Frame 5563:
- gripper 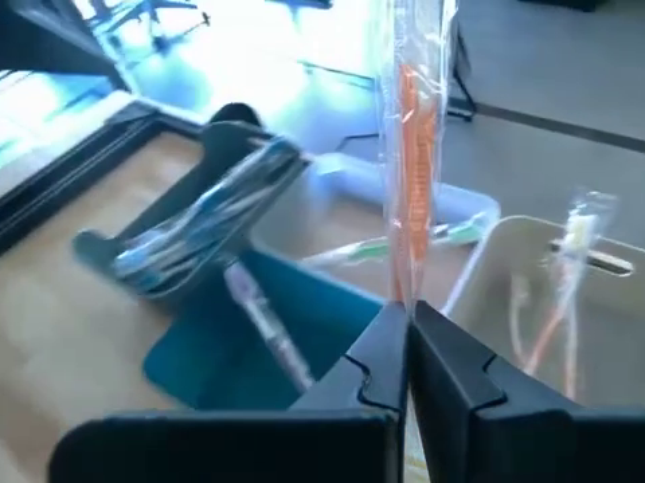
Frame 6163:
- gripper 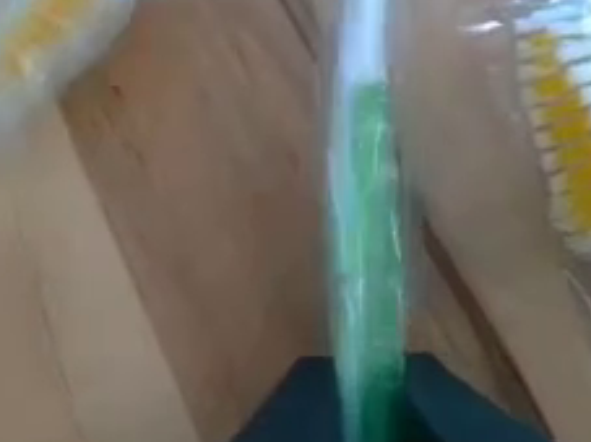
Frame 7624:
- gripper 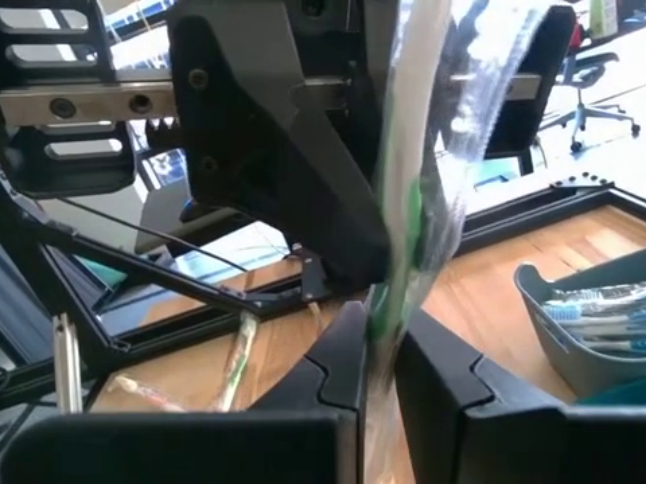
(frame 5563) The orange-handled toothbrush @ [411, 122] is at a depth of 11.5 centimeters.
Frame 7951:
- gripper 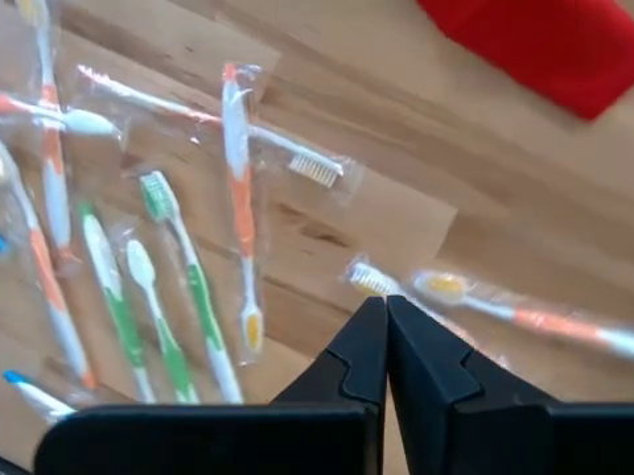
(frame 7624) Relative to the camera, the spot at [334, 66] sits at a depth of 14.1 centimeters.
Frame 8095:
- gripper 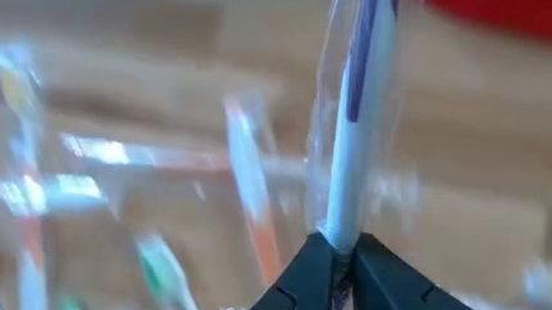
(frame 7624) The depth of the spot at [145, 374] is 58.8 centimeters.
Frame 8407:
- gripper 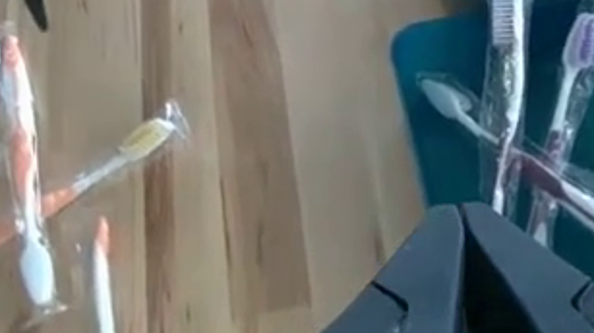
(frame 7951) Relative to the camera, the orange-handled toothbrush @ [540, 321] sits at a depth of 25.0 centimeters.
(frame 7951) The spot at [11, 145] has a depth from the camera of 31.3 centimeters.
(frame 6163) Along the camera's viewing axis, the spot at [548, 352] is 8.8 centimeters out.
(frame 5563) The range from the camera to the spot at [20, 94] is 293.5 centimeters.
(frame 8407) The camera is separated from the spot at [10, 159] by 40.1 centimeters.
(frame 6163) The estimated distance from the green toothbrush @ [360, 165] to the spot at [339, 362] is 2.2 centimeters.
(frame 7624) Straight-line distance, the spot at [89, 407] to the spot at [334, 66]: 58.2 centimeters.
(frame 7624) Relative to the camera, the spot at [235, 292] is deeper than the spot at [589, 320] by 25.4 centimeters.
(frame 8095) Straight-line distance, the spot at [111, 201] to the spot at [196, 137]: 6.1 centimeters.
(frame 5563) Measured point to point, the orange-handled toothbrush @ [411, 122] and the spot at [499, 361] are 6.9 centimeters apart.
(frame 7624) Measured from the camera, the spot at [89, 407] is 56.1 centimeters away.
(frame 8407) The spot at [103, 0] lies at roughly 43.8 centimeters from the camera.
